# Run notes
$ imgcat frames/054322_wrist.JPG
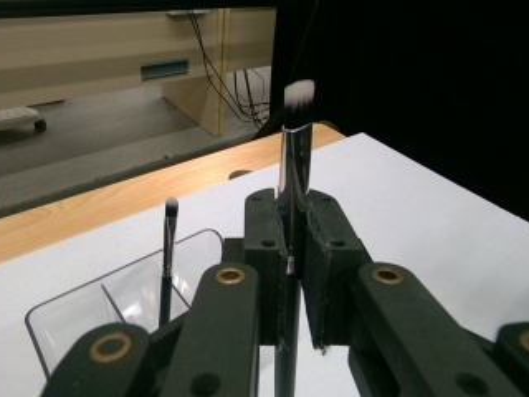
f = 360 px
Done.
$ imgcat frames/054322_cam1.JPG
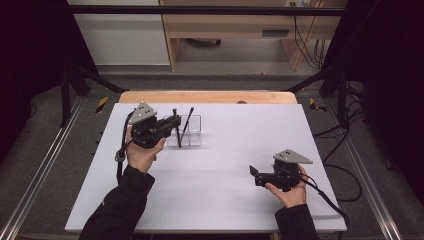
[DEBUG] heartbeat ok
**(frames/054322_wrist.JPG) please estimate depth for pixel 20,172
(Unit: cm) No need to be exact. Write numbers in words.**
one hundred forty-two centimetres

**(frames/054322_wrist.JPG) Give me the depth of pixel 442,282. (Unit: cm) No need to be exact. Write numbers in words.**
thirty-nine centimetres

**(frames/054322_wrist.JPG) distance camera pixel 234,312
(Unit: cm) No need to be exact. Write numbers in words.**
six centimetres

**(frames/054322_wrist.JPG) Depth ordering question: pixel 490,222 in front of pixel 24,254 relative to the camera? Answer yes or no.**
no

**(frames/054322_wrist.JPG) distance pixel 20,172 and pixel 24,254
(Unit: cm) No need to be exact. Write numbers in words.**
one hundred twenty-nine centimetres

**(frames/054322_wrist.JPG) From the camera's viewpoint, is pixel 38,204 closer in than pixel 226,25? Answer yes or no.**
yes

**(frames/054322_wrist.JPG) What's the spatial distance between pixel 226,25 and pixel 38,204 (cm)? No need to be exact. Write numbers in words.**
one hundred five centimetres

